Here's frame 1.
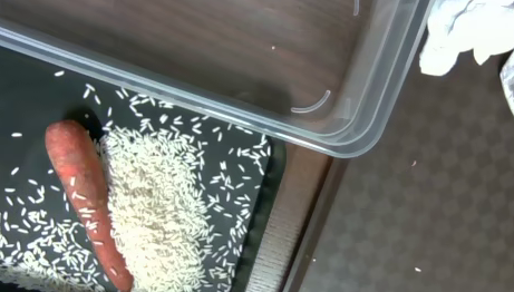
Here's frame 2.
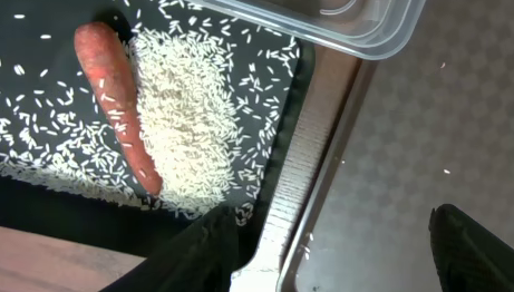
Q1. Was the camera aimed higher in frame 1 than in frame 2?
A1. Yes

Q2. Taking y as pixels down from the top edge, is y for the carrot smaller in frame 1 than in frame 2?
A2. No

